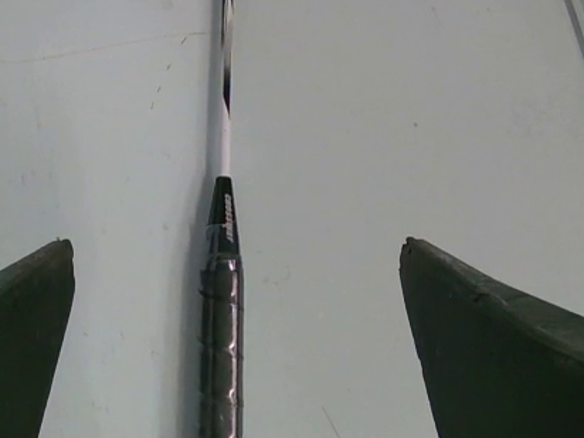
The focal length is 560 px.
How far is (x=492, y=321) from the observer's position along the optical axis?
0.100 metres

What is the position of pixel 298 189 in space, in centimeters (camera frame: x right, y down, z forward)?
(0.3, -1.9, 34.4)

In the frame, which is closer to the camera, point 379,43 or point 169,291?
point 169,291

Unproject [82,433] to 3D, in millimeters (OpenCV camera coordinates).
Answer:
(-112, 114, 293)

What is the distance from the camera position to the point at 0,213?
0.940ft

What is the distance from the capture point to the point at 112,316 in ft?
0.992

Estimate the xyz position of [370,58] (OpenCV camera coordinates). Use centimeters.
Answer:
(5.2, -10.7, 37.0)

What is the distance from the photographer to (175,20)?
0.328 m

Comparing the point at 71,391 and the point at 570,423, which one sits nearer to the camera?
the point at 570,423

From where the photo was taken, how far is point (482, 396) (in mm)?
105

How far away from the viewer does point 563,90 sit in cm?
42.0

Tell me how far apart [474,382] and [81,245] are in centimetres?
24.4

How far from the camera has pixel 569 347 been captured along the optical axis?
0.083 m

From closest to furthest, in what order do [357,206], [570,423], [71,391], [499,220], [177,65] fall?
1. [570,423]
2. [71,391]
3. [177,65]
4. [357,206]
5. [499,220]

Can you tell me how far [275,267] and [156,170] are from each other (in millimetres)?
91

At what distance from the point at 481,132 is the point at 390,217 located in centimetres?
9.5

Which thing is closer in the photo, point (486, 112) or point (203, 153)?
point (203, 153)

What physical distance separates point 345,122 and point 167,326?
168mm

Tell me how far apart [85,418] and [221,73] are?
21.2cm

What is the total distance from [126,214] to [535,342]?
0.846 feet

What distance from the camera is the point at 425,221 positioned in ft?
1.221

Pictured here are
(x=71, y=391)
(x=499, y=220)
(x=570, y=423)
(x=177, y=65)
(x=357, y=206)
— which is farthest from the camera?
(x=499, y=220)

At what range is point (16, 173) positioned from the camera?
0.291m
